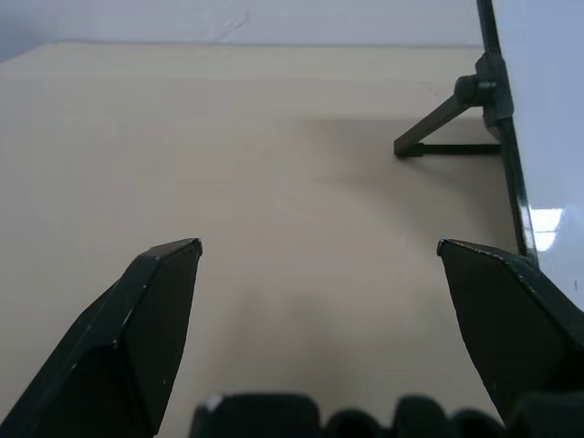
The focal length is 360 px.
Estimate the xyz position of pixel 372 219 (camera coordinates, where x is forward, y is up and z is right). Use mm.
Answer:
(213, 1, 48)

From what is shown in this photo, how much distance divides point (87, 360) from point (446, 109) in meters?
0.209

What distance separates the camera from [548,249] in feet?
0.517

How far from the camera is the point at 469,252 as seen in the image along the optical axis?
0.088 meters

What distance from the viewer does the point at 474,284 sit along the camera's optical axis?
0.277 ft

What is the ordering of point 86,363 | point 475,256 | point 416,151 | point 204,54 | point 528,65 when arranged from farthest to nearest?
point 204,54 > point 416,151 > point 528,65 > point 475,256 > point 86,363

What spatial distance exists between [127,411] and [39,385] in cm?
1.7

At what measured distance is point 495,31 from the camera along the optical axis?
0.186m

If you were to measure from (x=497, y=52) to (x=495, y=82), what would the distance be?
0.064ft

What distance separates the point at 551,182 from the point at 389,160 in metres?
0.112

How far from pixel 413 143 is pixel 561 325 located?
0.655 ft

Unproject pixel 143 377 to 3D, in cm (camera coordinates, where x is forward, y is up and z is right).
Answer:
(6.4, -2.8, -2.7)

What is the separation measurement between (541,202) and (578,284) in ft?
0.128

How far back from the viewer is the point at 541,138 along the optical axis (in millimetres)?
173

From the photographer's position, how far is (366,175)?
249mm

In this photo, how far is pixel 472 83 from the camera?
18.3 centimetres

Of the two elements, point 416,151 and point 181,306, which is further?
point 416,151

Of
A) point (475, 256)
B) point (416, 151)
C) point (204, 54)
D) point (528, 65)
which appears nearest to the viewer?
point (475, 256)

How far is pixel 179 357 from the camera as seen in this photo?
3.30 inches

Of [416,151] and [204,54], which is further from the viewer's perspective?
[204,54]

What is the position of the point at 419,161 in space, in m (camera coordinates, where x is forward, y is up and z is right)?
(0.263, 0.043, 0.093)

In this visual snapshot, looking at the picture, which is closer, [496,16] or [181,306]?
[181,306]

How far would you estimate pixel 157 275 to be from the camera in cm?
7.1
